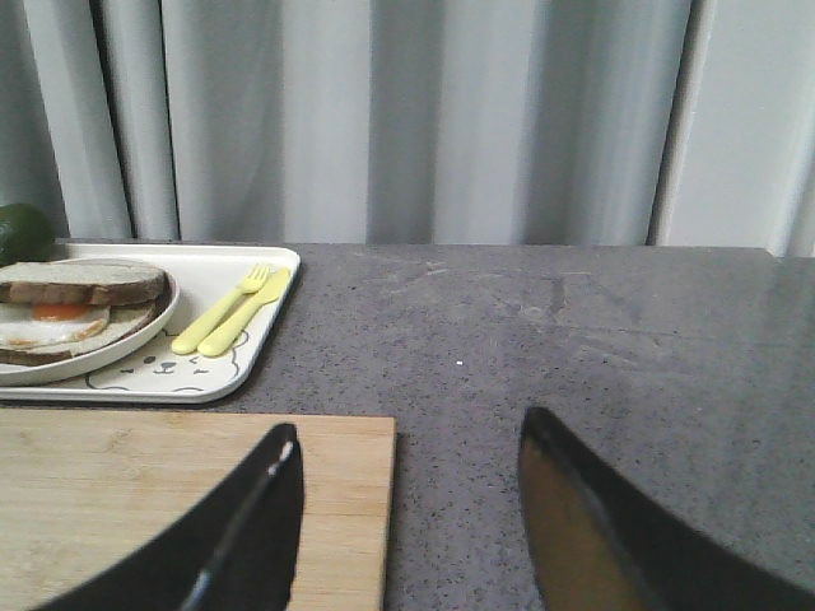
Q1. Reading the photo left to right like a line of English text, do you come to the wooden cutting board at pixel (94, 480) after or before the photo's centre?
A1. Before.

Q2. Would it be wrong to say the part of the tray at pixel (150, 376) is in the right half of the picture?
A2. Yes.

